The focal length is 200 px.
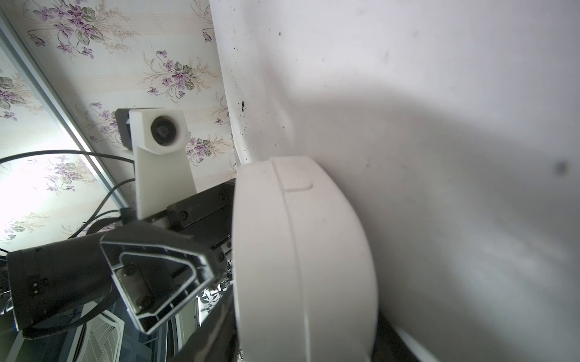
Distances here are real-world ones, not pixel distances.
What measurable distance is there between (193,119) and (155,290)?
613mm

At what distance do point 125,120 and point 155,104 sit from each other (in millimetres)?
526

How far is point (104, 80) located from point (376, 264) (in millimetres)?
713

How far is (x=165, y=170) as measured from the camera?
163 mm

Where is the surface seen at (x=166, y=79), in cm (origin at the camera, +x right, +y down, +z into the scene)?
(-34.2, -25.6, 55.3)

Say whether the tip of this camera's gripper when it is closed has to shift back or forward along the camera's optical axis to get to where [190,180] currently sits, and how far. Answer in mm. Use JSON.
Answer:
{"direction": "forward", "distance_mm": 83}

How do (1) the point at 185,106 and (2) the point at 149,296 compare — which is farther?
(1) the point at 185,106

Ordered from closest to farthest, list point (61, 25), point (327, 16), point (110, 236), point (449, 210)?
point (449, 210)
point (327, 16)
point (110, 236)
point (61, 25)

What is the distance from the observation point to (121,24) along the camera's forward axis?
0.466 metres

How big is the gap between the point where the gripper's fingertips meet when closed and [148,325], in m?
0.092

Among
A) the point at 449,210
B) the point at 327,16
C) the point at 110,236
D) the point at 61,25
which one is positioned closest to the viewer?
the point at 449,210

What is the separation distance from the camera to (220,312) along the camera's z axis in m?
0.076

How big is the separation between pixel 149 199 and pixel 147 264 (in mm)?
56

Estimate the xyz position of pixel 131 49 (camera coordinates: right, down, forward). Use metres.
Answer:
(-0.393, -0.299, 0.496)

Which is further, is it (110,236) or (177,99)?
(177,99)

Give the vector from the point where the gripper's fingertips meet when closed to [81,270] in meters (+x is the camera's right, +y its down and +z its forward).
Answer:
(-0.167, 0.016, 0.065)

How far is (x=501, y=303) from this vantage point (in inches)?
1.65

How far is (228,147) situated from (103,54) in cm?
37.4

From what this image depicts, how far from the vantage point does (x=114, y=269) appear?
115mm

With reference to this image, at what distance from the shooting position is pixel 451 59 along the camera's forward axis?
39 millimetres

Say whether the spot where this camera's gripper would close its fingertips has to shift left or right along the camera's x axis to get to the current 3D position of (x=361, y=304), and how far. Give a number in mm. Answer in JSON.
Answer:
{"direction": "right", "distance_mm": 20}

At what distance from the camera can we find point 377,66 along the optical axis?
0.054 metres

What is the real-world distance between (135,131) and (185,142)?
3.2 centimetres

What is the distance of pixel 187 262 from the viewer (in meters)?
0.103

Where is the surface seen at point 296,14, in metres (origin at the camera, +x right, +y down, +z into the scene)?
(0.002, -0.066, 0.086)

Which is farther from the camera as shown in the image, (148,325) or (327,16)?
(148,325)

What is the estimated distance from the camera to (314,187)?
3.06 inches
